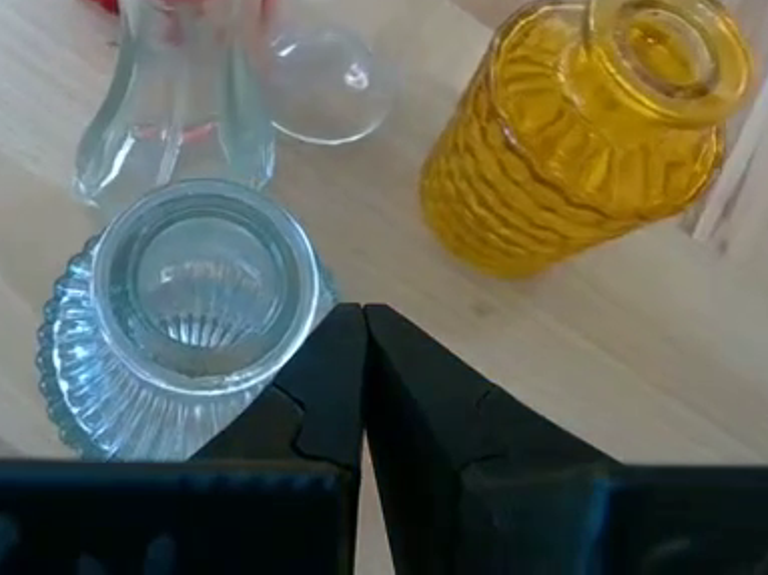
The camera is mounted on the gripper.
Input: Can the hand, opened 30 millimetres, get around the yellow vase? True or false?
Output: False.
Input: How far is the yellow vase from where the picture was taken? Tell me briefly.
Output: 167 millimetres.
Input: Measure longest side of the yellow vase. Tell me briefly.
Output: About 104 millimetres, I think.
